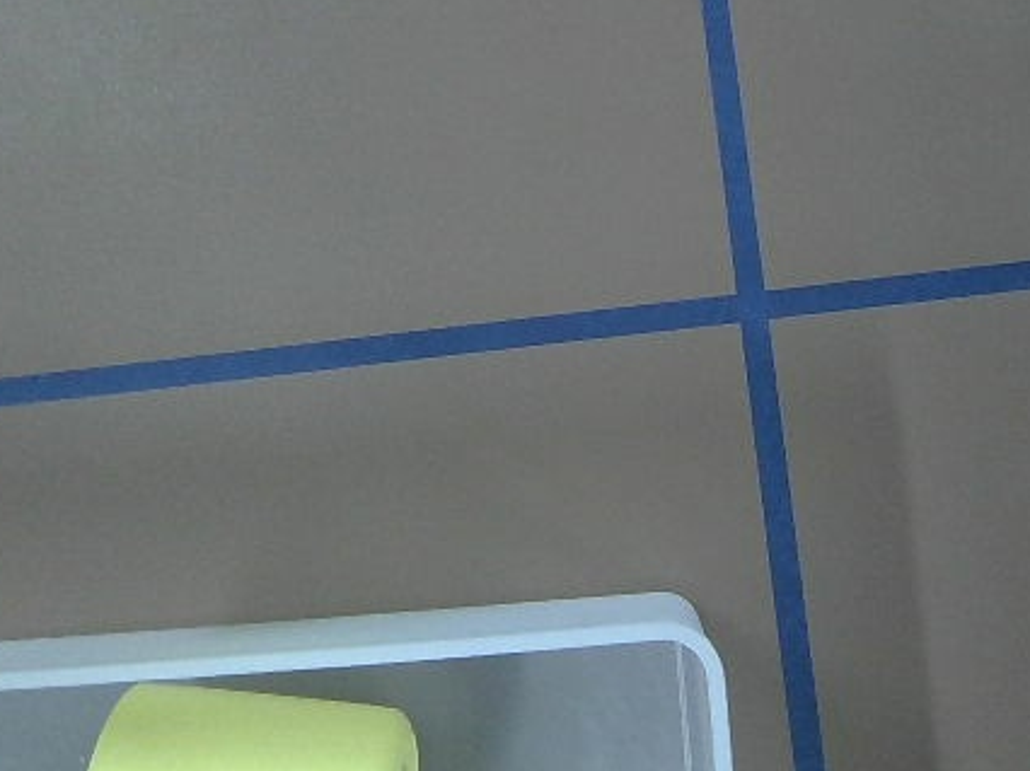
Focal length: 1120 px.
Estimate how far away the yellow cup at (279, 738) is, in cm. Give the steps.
Physical span ≈ 9.0 cm
Edge pixels: (100, 738), (414, 738)
Span in pixels = 414 − 100 = 314 px
Depth = focal length × physical span / span in pixels = 1120 × 9.0 / 314 = 32.1 cm
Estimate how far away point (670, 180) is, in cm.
40.1
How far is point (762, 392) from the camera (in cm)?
38.8
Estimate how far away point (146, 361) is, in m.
0.402
